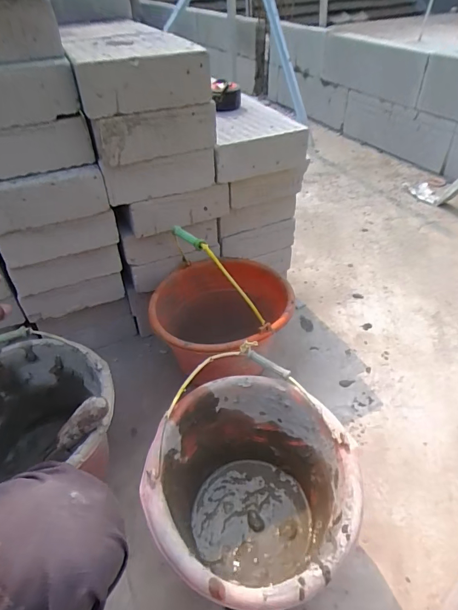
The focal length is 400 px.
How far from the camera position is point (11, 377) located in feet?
2.38

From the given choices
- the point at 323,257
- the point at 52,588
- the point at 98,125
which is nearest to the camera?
the point at 52,588

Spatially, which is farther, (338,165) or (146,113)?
(338,165)

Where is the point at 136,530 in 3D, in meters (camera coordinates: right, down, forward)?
(-0.150, 0.366, 0.648)

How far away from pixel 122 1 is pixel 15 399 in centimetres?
91.2

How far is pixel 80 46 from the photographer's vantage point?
2.164 feet

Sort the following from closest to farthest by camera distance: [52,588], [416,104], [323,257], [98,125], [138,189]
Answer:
[52,588]
[98,125]
[138,189]
[323,257]
[416,104]

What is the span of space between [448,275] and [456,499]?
2.239 ft

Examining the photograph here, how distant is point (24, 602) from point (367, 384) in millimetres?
738

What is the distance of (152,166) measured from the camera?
0.67m

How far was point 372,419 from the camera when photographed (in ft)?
2.60

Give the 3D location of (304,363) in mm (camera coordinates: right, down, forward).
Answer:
(175, 136, 922)

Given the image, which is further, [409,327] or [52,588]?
[409,327]

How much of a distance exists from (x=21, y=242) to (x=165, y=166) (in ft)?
0.91

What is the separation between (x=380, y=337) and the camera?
0.97 m

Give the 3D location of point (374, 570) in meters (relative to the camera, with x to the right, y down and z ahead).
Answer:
(0.218, 0.399, 0.598)

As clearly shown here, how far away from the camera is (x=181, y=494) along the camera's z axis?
0.64m

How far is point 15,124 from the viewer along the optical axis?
23.30 inches

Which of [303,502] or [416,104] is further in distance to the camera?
[416,104]

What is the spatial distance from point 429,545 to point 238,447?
0.33 m

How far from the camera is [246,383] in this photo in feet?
2.08

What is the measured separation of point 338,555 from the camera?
43.8 cm

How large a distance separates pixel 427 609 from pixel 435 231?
3.626 feet
